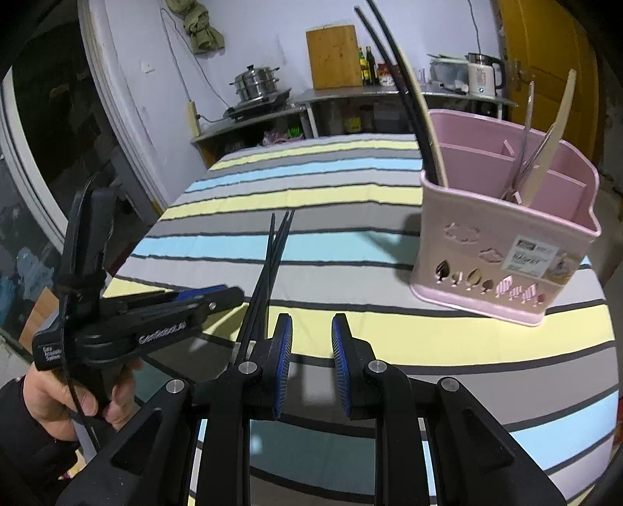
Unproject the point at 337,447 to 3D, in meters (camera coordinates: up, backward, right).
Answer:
(-0.130, -0.128, 0.019)

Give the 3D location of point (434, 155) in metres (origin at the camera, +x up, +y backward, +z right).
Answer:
(0.069, -0.130, 0.082)

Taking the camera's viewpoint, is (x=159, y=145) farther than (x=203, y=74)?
No

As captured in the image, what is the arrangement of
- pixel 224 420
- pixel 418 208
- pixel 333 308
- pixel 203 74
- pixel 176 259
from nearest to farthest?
pixel 224 420
pixel 333 308
pixel 418 208
pixel 176 259
pixel 203 74

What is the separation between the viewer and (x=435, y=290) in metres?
0.18

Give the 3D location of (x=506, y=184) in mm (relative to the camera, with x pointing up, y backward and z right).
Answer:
(56, -125, 145)

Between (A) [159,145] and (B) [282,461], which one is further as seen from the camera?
(A) [159,145]

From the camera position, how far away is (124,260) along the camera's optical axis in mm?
1715

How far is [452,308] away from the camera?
0.18m

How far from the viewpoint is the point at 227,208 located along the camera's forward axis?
15.32 inches

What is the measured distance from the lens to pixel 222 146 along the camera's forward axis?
137.5cm

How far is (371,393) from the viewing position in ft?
0.23

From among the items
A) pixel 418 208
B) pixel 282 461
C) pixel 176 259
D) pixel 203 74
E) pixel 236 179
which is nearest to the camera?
pixel 282 461

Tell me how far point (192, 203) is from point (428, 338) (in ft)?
1.55

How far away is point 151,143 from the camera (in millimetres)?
968

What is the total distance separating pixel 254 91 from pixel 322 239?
1284 millimetres

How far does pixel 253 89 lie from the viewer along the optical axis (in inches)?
42.53

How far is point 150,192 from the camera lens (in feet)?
3.91

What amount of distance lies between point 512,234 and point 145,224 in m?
2.60

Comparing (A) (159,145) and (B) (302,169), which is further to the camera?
(A) (159,145)

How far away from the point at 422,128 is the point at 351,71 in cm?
143.9

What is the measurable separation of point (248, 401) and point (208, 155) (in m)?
1.60

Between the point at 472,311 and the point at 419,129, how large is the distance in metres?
0.15
